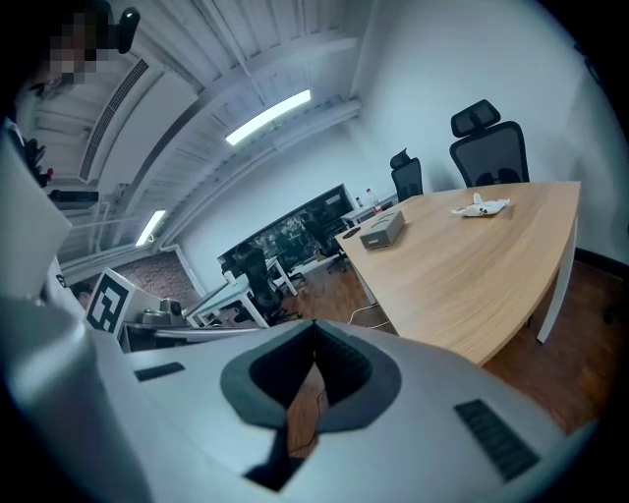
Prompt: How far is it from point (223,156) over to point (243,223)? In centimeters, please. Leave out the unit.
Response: 152.2

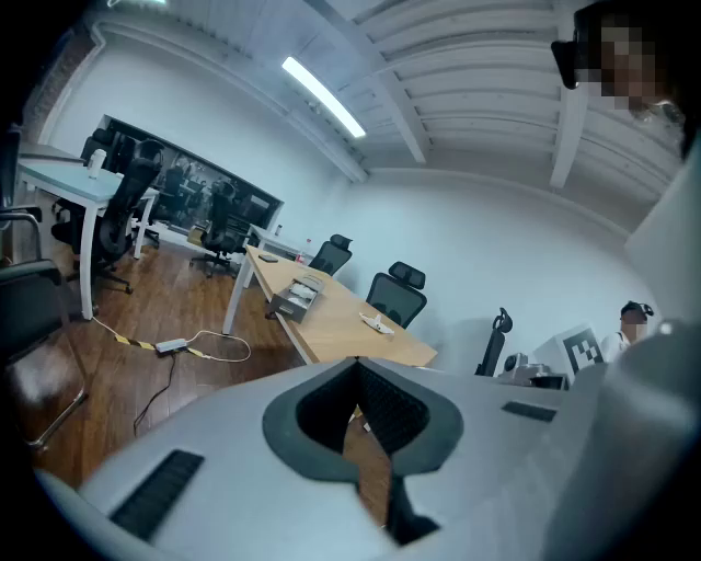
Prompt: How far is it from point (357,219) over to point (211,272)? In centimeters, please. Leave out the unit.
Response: 231.4

